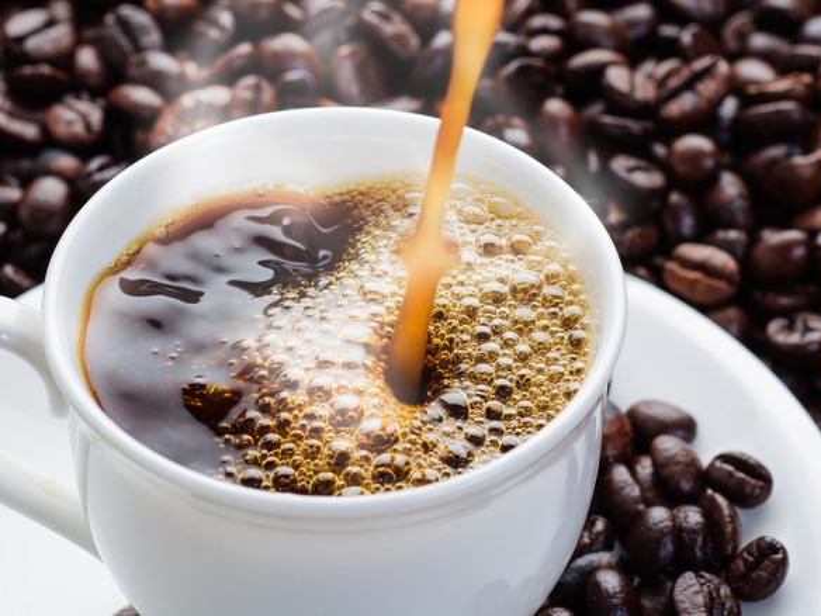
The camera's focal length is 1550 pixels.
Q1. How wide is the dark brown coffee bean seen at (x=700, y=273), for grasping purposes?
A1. 8 millimetres

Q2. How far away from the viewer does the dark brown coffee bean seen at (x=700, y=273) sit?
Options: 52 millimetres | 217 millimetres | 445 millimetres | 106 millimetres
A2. 217 millimetres

